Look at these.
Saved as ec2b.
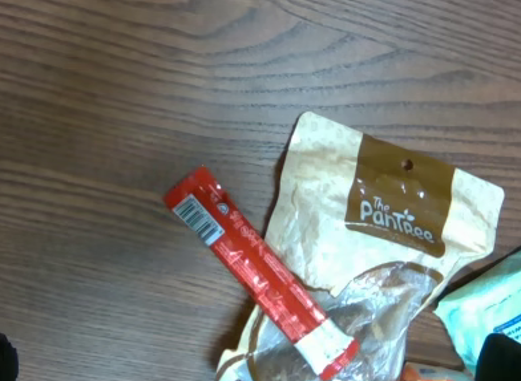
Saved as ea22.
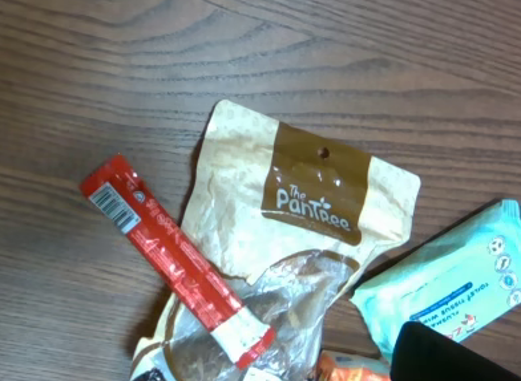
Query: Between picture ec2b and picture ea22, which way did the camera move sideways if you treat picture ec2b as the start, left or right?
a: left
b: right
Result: b
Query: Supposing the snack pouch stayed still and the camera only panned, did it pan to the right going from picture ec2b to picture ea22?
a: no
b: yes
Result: b
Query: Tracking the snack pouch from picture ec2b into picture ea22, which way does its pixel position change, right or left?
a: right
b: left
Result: b
